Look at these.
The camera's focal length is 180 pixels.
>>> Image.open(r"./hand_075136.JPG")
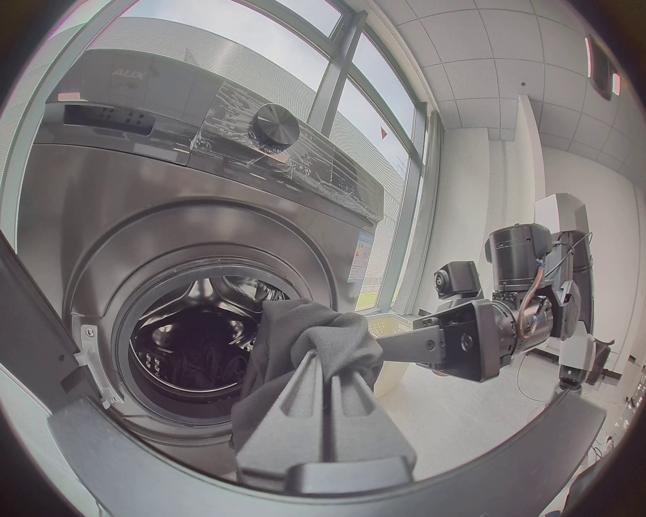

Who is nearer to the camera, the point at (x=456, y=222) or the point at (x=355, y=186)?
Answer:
the point at (x=355, y=186)
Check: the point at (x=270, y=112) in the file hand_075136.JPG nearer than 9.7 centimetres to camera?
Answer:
no
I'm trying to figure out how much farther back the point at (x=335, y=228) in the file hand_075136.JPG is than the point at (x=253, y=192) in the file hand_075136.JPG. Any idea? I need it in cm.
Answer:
11.0 centimetres
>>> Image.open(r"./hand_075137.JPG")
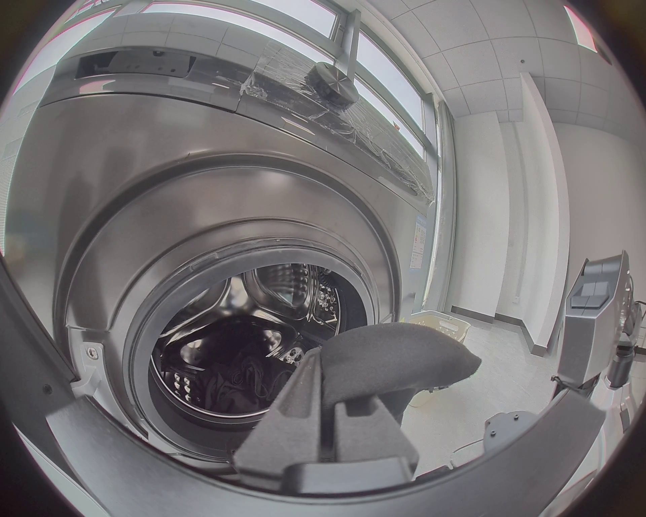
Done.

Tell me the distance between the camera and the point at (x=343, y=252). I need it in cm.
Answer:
20.4 centimetres
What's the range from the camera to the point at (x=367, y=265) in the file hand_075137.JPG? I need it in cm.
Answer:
23.7 centimetres
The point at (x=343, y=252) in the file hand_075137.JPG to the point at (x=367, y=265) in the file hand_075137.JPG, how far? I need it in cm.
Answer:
5.4 centimetres
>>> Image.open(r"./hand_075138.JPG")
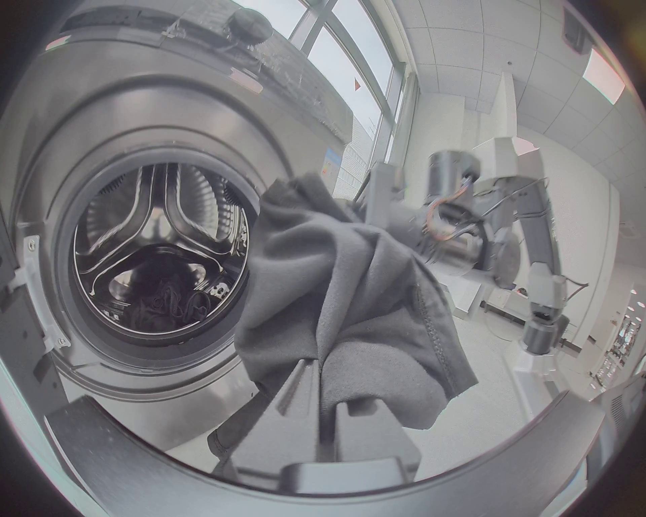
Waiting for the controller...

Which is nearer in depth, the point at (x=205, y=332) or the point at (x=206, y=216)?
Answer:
the point at (x=205, y=332)
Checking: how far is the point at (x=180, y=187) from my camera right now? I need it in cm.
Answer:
34.6 centimetres
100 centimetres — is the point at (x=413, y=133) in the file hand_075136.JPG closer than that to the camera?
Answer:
no
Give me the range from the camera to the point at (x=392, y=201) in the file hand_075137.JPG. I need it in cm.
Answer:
23.7 centimetres
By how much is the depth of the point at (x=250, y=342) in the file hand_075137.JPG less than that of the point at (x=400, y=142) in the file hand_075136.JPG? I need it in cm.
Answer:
116.1 centimetres
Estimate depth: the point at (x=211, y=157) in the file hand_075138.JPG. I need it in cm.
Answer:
16.5 centimetres
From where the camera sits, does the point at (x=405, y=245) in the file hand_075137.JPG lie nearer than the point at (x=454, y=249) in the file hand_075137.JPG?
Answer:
yes
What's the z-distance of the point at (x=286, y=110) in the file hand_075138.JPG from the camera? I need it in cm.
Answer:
20.5 centimetres
